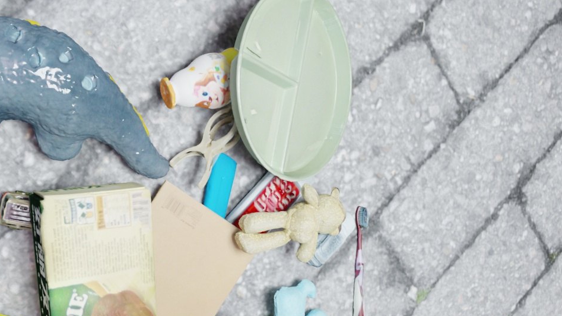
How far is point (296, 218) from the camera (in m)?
0.643
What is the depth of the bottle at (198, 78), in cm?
63.1
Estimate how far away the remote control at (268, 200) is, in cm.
70.3
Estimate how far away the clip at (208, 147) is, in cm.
64.7
